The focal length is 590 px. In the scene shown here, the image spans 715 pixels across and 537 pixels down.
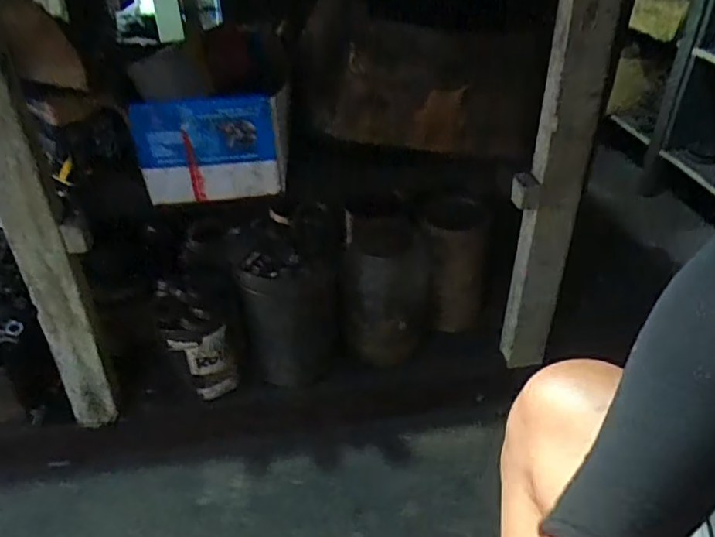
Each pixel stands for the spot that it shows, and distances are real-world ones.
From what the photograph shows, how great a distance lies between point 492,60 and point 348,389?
0.589m

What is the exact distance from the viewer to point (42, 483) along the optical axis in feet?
3.175

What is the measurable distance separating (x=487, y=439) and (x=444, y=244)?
0.351 metres

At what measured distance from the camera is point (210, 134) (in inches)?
30.12

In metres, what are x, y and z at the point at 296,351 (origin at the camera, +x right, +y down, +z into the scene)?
(-0.102, 0.140, 0.998)

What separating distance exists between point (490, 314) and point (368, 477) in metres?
0.353

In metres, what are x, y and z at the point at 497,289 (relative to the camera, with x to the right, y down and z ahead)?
(0.249, 0.038, 1.059)

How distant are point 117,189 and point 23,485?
0.514m

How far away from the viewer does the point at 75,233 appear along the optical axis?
31.35 inches

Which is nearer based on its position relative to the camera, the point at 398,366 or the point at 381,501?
the point at 381,501

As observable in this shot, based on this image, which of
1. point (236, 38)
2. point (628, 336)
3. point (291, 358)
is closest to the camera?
point (236, 38)

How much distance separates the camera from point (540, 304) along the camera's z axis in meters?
0.975

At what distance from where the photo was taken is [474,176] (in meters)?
0.933

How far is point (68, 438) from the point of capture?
3.139 ft

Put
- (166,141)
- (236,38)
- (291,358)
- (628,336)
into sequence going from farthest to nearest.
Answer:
(628,336), (291,358), (236,38), (166,141)

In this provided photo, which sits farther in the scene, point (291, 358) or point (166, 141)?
point (291, 358)

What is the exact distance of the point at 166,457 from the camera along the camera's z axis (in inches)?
40.00

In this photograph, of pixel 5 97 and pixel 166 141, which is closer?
pixel 5 97

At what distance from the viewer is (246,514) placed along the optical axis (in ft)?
2.996

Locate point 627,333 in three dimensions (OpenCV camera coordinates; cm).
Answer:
(70.3, 17.0, 154.7)

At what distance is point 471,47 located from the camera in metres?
0.713

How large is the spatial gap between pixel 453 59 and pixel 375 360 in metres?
0.524

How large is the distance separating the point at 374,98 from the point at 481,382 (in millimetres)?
545
